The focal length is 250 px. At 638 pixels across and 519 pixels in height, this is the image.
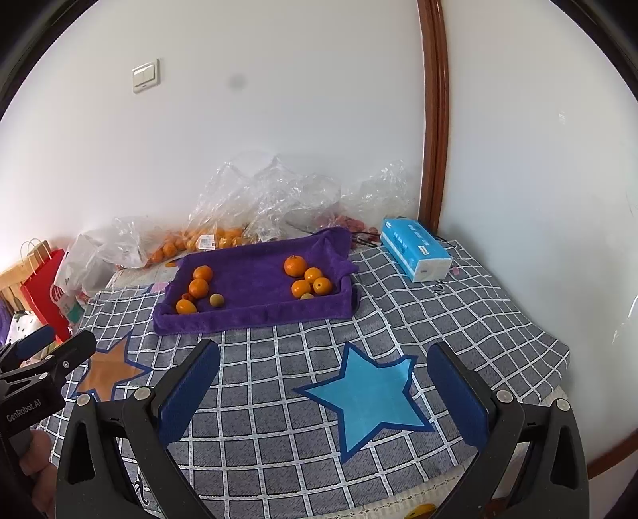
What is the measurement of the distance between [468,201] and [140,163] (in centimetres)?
92.4

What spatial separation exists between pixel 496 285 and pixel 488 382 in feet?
0.950

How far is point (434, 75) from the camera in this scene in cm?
47.2

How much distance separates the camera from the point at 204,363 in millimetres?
91

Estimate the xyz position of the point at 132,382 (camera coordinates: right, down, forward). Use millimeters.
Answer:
(-297, 171, 267)

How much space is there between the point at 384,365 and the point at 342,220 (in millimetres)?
388

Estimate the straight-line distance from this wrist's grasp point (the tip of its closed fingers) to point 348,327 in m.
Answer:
0.256

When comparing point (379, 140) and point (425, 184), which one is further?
point (425, 184)

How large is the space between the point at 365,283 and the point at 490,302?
0.836 ft

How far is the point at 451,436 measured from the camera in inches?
8.57

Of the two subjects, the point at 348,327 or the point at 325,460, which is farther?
the point at 348,327

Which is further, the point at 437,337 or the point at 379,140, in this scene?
the point at 379,140

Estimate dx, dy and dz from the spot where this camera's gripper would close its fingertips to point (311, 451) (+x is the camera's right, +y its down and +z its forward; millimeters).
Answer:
(-15, 164, 93)

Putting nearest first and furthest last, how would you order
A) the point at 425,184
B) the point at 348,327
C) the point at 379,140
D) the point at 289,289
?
the point at 348,327 < the point at 289,289 < the point at 379,140 < the point at 425,184

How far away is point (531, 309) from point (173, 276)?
0.816 meters

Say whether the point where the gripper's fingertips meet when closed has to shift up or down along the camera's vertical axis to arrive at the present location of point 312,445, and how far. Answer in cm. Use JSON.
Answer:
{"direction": "down", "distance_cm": 15.9}

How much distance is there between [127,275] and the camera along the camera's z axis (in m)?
0.508

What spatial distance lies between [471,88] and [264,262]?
26.79 inches

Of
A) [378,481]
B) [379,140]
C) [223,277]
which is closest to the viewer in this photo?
[378,481]

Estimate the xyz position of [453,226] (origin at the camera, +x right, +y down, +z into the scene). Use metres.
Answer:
(0.382, -0.135, 0.644)

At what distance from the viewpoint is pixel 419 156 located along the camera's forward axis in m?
0.649

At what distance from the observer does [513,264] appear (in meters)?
0.437

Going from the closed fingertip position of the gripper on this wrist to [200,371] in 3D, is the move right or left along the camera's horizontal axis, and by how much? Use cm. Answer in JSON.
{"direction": "left", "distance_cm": 5.2}

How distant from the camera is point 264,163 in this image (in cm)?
59.5

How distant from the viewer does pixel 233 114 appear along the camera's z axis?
50.6 cm

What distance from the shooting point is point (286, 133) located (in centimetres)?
56.3

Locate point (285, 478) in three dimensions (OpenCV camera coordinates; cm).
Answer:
(-4.2, 22.2, 19.5)
